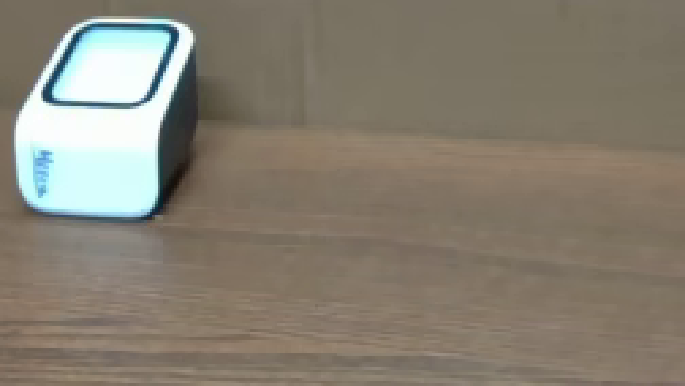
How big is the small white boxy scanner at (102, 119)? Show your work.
Real span: about 11.1 cm
Edges: (17, 119), (197, 119)
Span in the image = 197 - 17 = 180 px
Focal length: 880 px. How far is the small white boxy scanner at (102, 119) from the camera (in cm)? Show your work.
Depth = focal length * real span / span in the image = 880 * 11.1 / 180 = 54.3 cm
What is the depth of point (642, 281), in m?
0.458
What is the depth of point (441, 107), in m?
0.627
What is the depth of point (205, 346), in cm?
41.5
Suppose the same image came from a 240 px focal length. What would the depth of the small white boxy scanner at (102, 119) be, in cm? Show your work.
Depth = focal length * real span / span in the image = 240 * 11.1 / 180 = 14.8 cm
